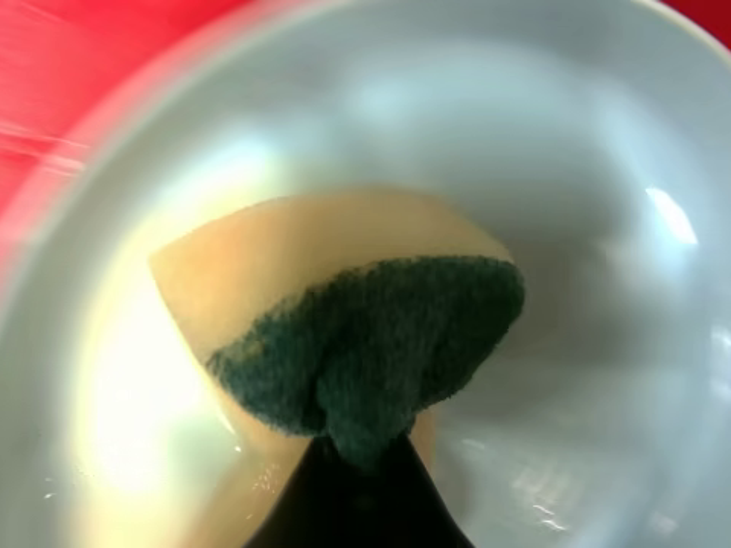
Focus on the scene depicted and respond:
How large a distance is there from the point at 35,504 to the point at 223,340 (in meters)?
0.050

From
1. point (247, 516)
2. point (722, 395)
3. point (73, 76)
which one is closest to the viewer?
point (73, 76)

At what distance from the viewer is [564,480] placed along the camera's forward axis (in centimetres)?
13.0

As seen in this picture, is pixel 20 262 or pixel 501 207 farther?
pixel 501 207

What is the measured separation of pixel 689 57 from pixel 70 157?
12.7 cm

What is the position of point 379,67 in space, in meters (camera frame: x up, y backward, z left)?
(0.039, -0.094, -0.003)

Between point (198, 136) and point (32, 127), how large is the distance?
2.6cm

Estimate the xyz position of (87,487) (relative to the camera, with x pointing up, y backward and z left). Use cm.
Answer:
(-4.2, -9.7, 5.5)

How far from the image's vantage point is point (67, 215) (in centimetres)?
8.6

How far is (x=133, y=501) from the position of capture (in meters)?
0.100

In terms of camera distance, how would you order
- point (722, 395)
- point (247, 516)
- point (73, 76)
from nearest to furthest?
point (73, 76) < point (247, 516) < point (722, 395)

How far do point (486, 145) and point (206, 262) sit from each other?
6.1 centimetres

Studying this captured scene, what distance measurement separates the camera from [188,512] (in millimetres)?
103

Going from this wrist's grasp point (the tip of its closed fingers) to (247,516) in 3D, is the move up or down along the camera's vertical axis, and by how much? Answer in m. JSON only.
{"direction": "down", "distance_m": 0.018}

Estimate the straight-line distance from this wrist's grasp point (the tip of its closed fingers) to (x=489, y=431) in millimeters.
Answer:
41

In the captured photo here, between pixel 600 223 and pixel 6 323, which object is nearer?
pixel 6 323

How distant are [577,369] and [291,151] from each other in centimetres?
8.7

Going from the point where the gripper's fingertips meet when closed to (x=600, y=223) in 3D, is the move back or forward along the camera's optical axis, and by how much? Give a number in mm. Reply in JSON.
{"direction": "forward", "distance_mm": 20}

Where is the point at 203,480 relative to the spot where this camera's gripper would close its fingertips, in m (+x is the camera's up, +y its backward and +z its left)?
(-0.009, -0.007, 0.033)

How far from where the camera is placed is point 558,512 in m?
0.132

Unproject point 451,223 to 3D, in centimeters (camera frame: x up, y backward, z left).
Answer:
(1.1, -10.2, -1.8)

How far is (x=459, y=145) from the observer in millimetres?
102

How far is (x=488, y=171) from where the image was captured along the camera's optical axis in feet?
0.344

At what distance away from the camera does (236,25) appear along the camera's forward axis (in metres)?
0.086

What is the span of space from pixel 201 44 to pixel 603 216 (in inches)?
3.66

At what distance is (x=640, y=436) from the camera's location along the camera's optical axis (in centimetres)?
13.4
